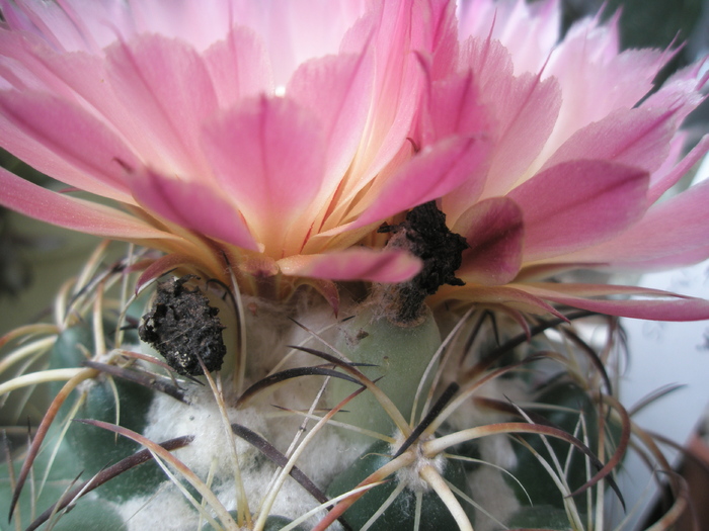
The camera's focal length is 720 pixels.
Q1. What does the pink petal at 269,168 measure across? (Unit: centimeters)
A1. 0.9 cm

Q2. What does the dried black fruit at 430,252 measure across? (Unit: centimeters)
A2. 0.8 cm

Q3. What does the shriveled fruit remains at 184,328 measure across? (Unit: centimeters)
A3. 0.8 cm

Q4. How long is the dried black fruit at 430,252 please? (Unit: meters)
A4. 0.012 m

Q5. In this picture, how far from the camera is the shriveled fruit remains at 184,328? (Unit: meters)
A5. 0.075 m

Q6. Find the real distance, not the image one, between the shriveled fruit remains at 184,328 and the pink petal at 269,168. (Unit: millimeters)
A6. 21 mm

